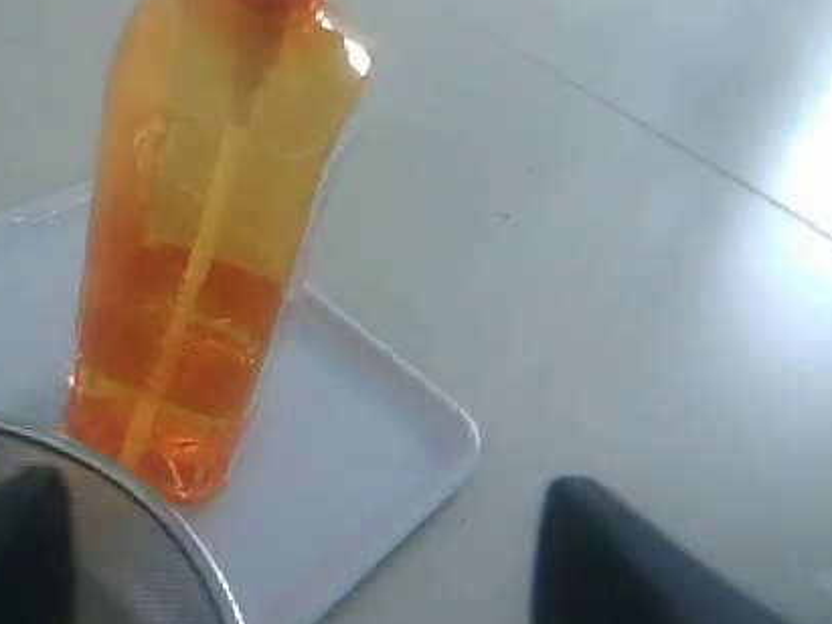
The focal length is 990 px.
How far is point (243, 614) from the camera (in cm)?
39.7
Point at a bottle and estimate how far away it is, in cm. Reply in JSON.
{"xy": [203, 258], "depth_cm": 33.1}
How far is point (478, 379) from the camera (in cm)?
52.6
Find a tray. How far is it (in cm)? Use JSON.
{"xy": [359, 448], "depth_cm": 47.3}
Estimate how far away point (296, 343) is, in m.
0.517
